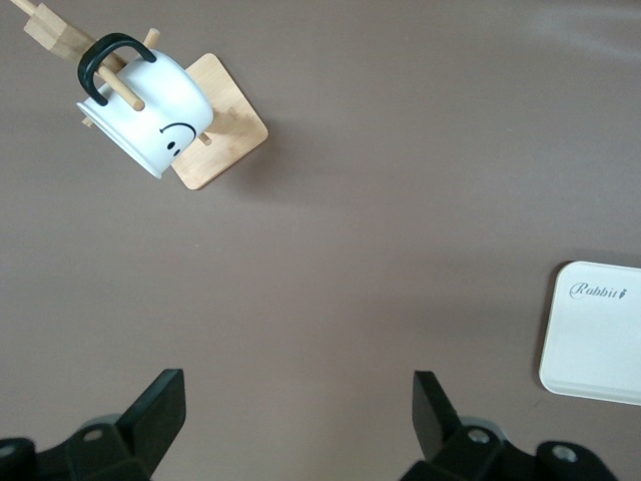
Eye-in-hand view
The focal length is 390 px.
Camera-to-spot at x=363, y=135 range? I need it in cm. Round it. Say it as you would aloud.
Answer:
Sixty-two centimetres
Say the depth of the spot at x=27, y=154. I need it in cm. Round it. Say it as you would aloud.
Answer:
Sixty-five centimetres
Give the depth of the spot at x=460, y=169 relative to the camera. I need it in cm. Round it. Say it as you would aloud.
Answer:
Sixty-one centimetres
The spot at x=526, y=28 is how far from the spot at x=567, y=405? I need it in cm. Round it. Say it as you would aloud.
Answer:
Sixty-one centimetres
